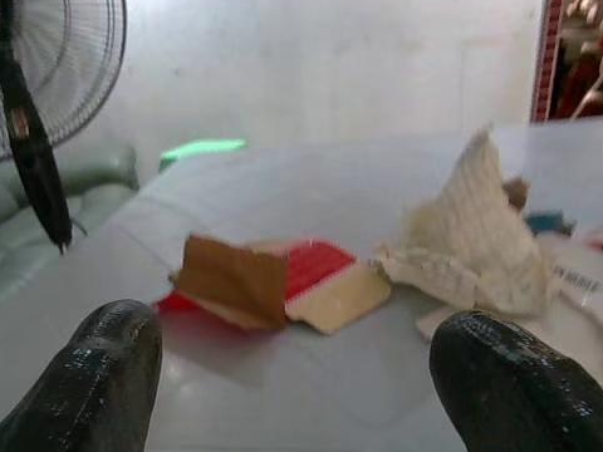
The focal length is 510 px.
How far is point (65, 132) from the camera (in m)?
0.827
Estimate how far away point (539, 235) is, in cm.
37.2
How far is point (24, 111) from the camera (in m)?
0.816
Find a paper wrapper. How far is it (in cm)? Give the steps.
Position in the image: (470, 251)
Edge pixels: (433, 201), (550, 299)
Size in the image = sqrt((550 - 433)**2 + (299 - 201)**2) = 153 px
Real size ~ 9.9 cm
Distance from the camera = focal length * real size / size in the image = 510 * 9.9 / 153 = 33.0 cm
